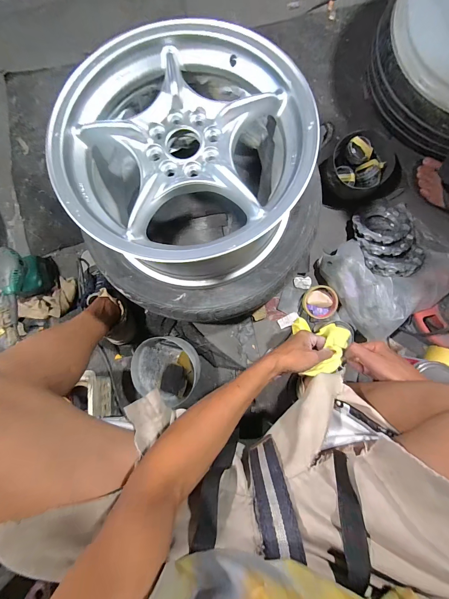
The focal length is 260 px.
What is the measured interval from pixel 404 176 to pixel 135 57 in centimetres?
71.0

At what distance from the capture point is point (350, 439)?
0.367m

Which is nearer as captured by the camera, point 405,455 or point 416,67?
point 405,455

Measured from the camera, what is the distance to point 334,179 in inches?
26.17

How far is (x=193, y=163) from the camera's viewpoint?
41.7 centimetres

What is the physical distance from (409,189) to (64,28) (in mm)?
1199

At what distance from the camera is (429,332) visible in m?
0.621

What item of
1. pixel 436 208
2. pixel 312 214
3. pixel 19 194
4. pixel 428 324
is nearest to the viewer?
pixel 312 214

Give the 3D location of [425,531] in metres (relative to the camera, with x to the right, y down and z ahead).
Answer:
(0.195, 0.225, 0.253)

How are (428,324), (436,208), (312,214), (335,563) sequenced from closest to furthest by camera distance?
(335,563) < (312,214) < (428,324) < (436,208)

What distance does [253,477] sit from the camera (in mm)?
334

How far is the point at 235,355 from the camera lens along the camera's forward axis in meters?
0.680

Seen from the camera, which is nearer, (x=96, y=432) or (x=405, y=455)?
(x=405, y=455)

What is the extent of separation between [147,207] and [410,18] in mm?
726

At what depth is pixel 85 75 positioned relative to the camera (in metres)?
0.401

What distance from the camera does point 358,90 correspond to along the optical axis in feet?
2.462

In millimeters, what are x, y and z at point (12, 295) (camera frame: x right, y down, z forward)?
(-502, -11, 619)

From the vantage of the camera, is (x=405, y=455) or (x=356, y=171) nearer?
(x=405, y=455)

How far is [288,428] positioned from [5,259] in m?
0.701

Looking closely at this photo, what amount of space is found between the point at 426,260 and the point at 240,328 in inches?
18.80

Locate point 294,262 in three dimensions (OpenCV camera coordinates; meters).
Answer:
(0.146, -0.078, 0.548)

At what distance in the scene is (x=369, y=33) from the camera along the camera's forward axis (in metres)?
0.756

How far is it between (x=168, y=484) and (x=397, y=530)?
234 millimetres
